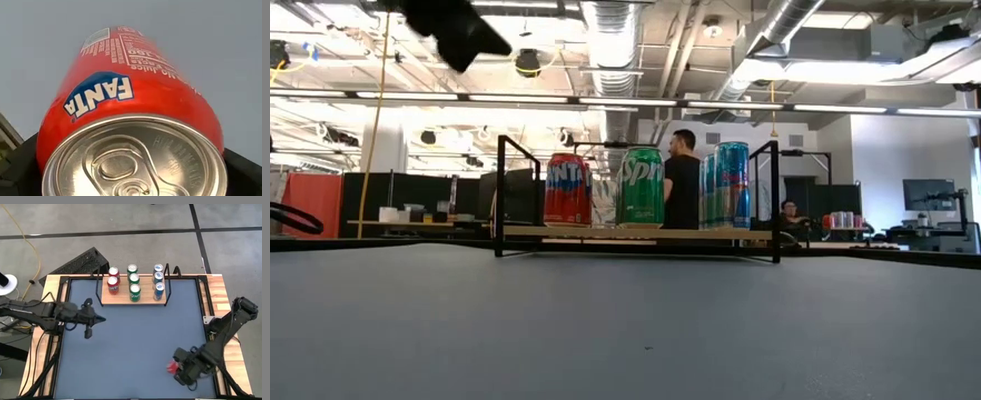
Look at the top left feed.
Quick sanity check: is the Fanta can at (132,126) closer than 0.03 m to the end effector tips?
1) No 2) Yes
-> 1)
